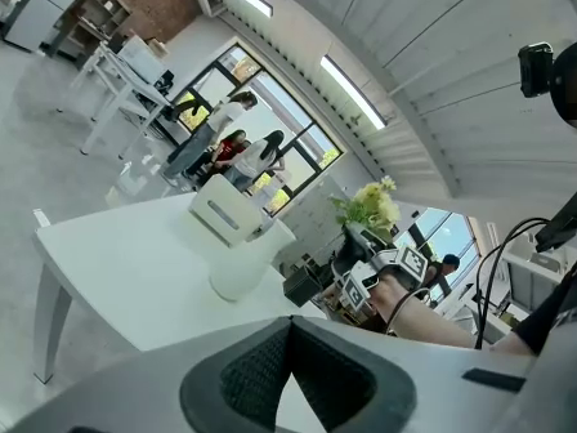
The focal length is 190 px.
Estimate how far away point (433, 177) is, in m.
2.674
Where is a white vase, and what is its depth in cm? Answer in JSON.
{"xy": [241, 267], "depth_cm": 39.0}
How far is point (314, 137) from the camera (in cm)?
393.8
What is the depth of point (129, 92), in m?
1.104
